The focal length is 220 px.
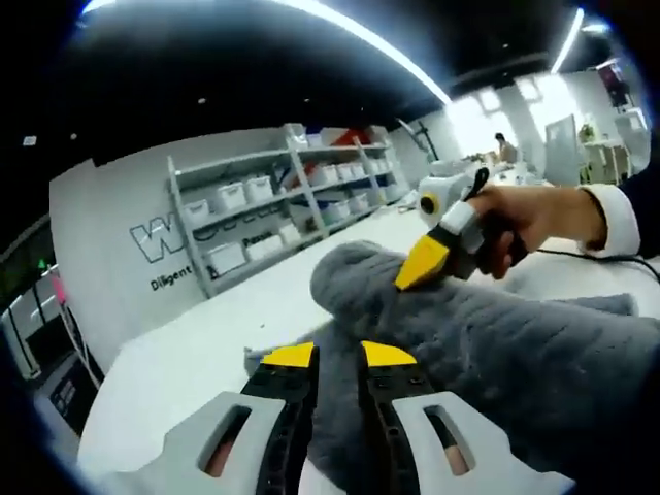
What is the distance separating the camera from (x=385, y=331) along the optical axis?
0.143 metres

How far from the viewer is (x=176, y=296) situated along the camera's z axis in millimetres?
1879

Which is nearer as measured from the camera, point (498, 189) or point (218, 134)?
point (498, 189)

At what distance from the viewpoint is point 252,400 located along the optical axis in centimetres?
6.7

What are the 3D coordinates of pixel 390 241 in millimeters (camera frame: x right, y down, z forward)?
(170, -16, 643)

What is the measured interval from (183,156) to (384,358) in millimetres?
3029

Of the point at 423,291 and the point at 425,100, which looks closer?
the point at 423,291

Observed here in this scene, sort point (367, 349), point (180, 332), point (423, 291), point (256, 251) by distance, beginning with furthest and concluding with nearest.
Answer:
point (256, 251), point (180, 332), point (423, 291), point (367, 349)

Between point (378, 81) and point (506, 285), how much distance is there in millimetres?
4190

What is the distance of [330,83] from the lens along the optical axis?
270.7 centimetres

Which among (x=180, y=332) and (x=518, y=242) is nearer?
(x=518, y=242)

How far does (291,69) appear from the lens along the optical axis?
2.077 m

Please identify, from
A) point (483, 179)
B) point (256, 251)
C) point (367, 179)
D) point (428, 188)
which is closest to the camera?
point (483, 179)

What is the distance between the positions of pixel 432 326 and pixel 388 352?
1.75 inches

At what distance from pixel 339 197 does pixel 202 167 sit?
260.4cm

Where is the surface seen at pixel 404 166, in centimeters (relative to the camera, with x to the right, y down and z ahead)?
(191.4, -217.5, 540.8)

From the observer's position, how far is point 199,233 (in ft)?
7.133

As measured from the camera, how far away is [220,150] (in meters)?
2.483

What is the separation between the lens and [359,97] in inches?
134.70

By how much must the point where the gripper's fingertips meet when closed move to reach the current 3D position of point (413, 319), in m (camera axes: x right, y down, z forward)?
(0.055, -0.003, 0.009)

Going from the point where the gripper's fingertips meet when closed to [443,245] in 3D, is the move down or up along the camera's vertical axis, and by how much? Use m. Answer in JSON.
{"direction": "up", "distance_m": 0.051}

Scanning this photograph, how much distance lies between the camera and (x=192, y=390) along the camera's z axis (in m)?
0.210

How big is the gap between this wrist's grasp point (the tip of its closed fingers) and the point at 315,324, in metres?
0.208

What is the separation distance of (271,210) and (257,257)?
0.854 meters

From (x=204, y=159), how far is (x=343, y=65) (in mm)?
2348

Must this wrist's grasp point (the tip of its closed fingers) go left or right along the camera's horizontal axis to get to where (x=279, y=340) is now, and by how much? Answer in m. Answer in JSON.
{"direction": "left", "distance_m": 0.079}

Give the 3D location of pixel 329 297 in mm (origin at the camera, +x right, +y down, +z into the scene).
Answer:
(-4, 46, 197)
